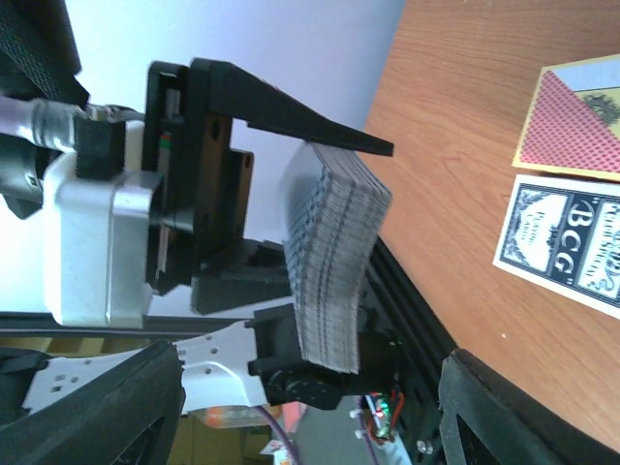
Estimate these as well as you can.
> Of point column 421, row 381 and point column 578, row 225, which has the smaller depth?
point column 578, row 225
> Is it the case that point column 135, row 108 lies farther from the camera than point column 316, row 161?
yes
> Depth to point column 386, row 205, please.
about 9.8cm
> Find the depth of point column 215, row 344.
about 34.2cm
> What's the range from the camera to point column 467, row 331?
about 30.4cm
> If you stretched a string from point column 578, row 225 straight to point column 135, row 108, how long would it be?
about 50.0cm
